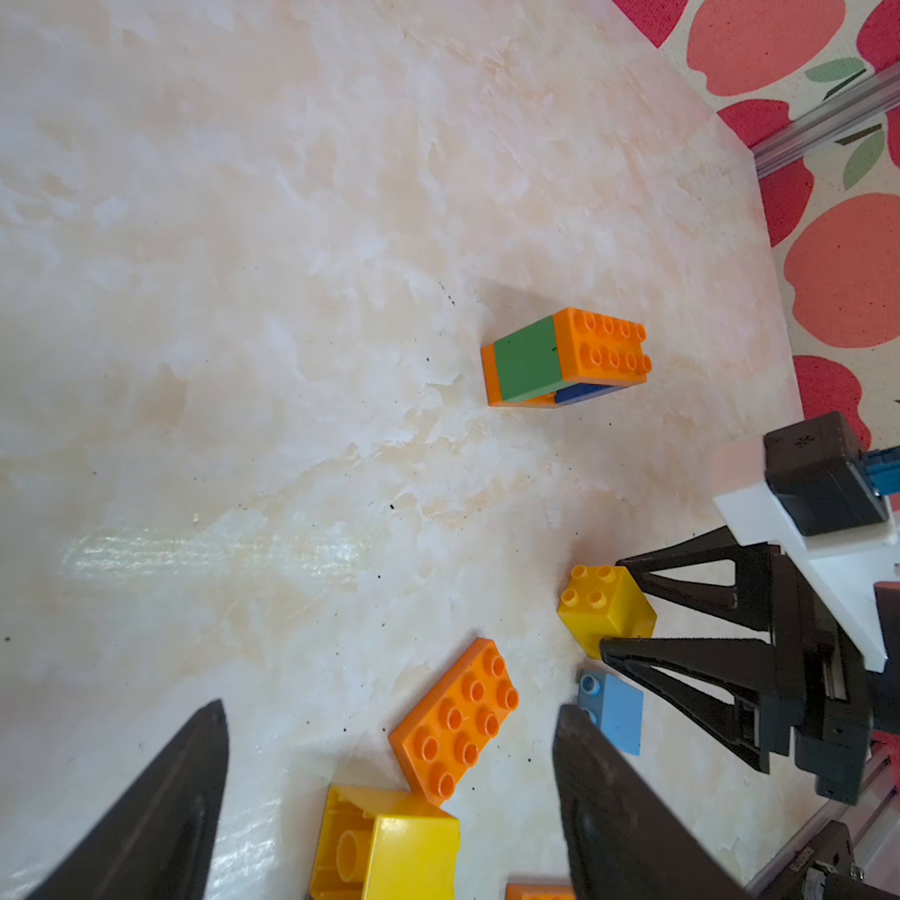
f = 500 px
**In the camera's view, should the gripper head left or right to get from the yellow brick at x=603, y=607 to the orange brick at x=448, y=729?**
left

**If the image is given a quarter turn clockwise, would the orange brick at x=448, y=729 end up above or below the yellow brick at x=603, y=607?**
above

